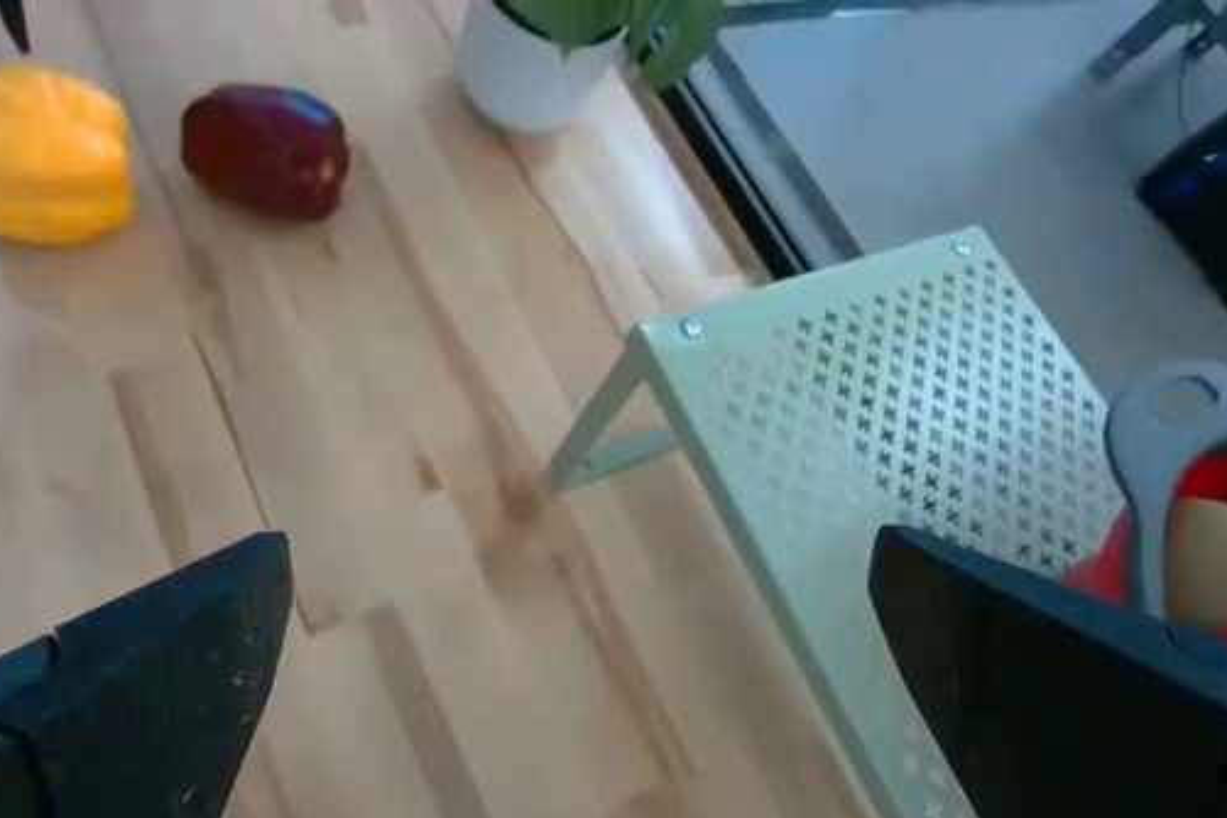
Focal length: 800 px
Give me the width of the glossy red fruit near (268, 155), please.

The span of the glossy red fruit near (268, 155) from edge to edge is 8.5 cm.

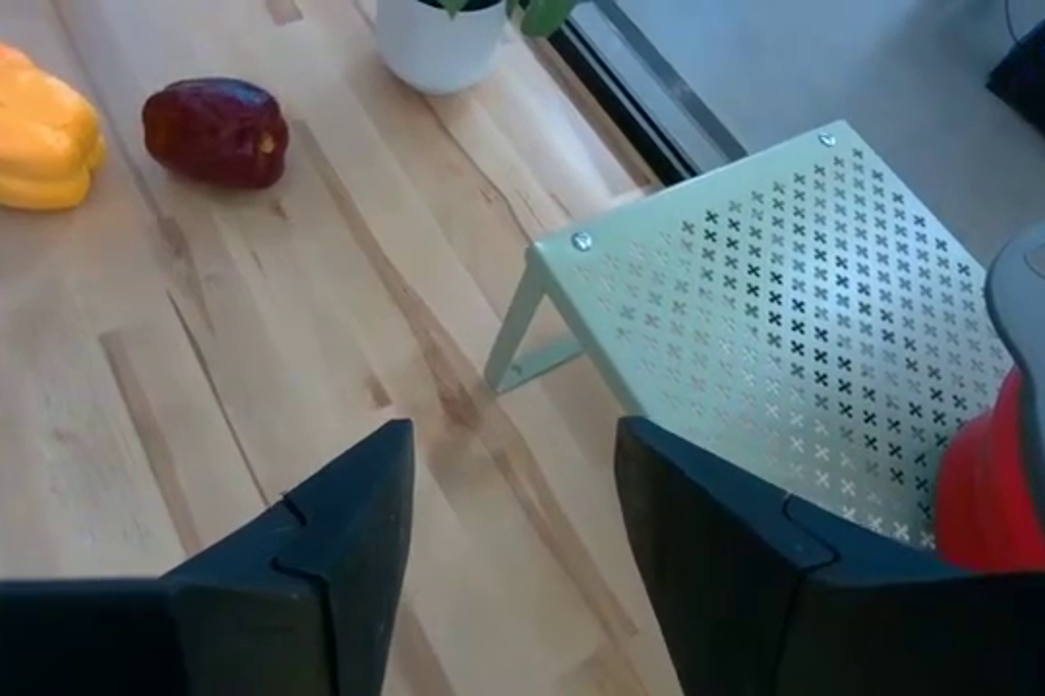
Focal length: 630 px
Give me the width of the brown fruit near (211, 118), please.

The span of the brown fruit near (211, 118) from edge to edge is 8.5 cm.

